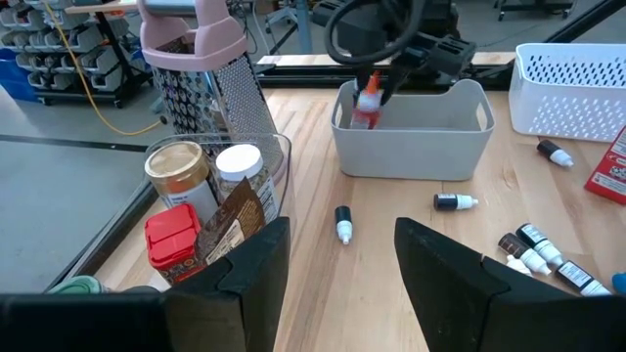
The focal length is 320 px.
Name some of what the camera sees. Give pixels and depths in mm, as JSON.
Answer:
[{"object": "red cap", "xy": [372, 86], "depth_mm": 366}]

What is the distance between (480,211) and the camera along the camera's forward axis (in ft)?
1.20

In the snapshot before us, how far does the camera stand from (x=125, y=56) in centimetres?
264.6

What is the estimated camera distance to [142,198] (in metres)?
0.42

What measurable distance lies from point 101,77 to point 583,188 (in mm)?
3059

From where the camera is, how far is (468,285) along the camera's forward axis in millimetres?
64

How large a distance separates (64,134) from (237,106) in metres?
2.75

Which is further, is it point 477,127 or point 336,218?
point 477,127

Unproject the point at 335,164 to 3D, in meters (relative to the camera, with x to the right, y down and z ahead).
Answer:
(0.030, -0.020, 0.462)

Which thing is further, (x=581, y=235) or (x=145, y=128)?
(x=145, y=128)

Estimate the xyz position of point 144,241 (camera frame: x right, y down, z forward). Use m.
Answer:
(-0.209, 0.076, 0.385)

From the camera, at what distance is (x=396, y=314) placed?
290 mm

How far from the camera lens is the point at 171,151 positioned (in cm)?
32.8

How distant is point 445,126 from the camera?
473mm

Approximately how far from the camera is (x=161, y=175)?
0.972 feet

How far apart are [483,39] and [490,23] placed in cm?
46.1

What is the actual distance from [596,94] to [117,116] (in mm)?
2887

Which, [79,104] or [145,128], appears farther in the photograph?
[79,104]
